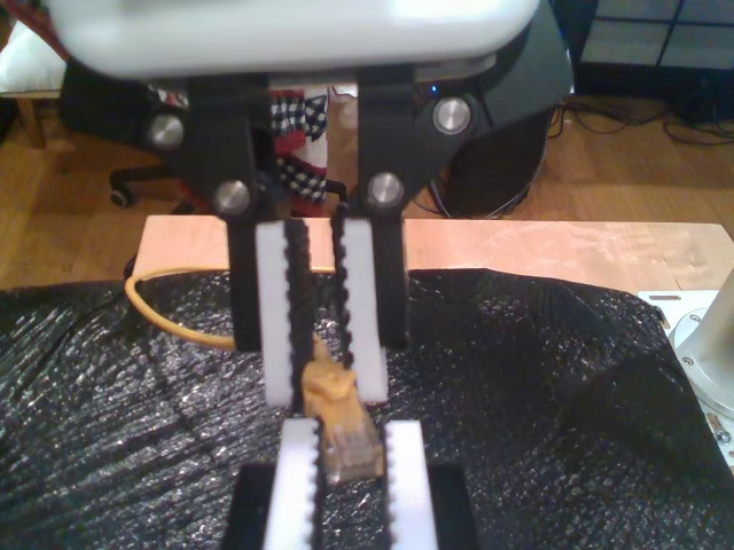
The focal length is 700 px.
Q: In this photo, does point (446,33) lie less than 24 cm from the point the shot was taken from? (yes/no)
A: yes
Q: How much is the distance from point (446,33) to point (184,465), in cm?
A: 34.4
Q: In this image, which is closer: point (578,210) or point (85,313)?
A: point (85,313)
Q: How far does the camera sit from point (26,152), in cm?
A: 206.6
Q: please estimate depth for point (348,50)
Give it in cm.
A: 11.2
